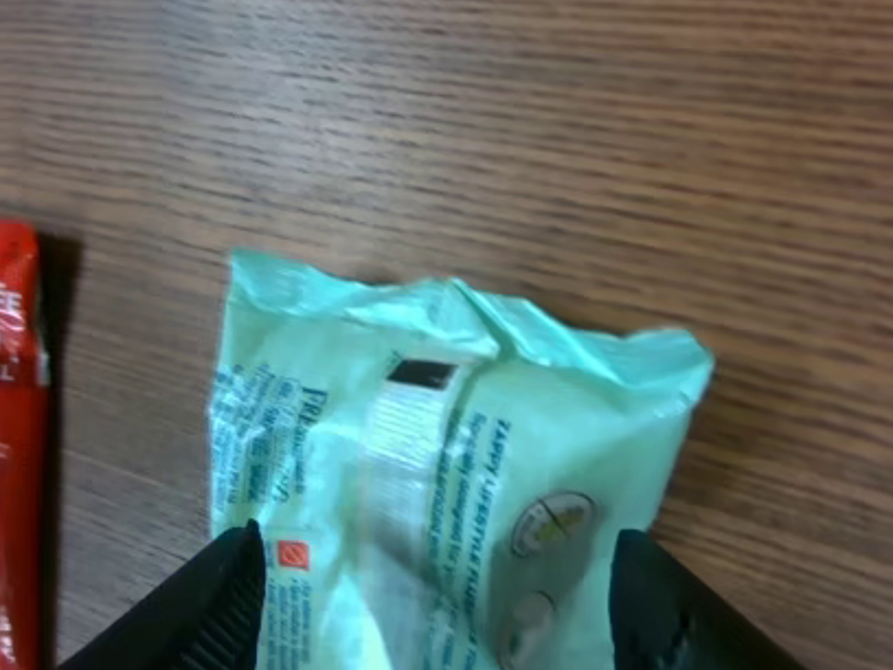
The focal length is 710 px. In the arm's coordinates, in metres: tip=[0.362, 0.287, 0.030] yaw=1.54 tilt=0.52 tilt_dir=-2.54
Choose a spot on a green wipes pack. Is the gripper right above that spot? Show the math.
Green wipes pack: pixel (446, 433)
Spot straight below the gripper: (442, 555)
Gap right in the image ≈ 0.000 m
Gap up in the image ≈ 0.017 m
Image right, in the arm's axes = (cos(yaw), sin(yaw)) = (cos(1.54), sin(1.54)) = (0.031, 1.000)
Image up, in the arm's axes = (-sin(yaw), cos(yaw)) = (-1.000, 0.031)
Move = gap right * image right + gap up * image up = 0.000 * (0.031, 1.000) + 0.017 * (-1.000, 0.031) = (-0.017, 0.001) m
Goal = tip + move = (0.362, 0.287) + (-0.017, 0.001) = (0.345, 0.288) m
Distance to move = sqrt((-0.017)^2 + 0.001^2) = 0.017 m
Lined up (within 0.02 m)? 0.017 < 0.02, so yes
